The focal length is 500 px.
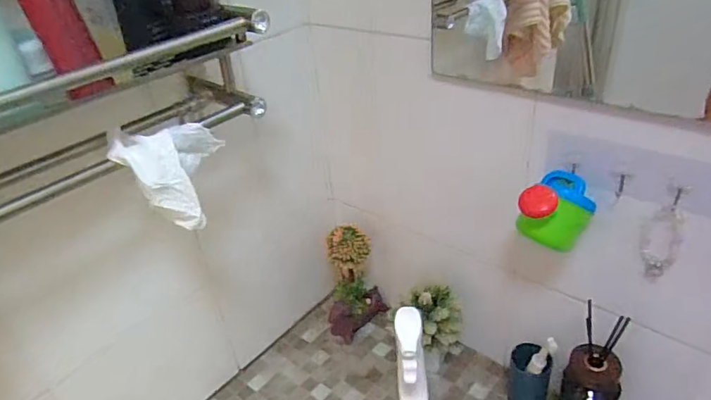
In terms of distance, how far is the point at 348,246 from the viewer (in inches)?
33.33

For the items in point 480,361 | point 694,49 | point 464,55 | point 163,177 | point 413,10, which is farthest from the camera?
point 694,49

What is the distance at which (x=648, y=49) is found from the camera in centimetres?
183.6

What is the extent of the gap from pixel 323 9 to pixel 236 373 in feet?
2.00

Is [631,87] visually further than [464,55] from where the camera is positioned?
Yes

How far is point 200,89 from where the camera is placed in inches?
25.06

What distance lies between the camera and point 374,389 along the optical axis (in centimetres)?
81.8

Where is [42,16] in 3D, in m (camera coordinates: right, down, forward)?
(-0.266, -0.156, 0.423)

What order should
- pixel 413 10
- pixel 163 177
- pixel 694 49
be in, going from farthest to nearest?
pixel 694 49 → pixel 413 10 → pixel 163 177

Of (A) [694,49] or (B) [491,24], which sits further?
(A) [694,49]

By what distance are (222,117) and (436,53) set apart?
511 mm

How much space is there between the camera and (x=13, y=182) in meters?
0.50

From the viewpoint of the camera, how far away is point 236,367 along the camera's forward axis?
33.53 inches

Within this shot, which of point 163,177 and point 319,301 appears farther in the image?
point 319,301

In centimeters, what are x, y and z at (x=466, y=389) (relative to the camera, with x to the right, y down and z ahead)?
(17.9, 30.6, 80.3)

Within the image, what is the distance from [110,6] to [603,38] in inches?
75.62

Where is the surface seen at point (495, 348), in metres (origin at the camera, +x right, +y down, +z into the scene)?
(0.227, 0.242, 0.806)

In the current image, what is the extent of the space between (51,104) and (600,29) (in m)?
1.98

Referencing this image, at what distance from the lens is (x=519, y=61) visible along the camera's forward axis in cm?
117.2

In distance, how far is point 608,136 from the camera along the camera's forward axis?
0.54 m

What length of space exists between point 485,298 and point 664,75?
1503 mm

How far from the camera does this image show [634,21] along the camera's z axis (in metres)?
1.83

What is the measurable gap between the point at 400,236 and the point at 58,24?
597 mm
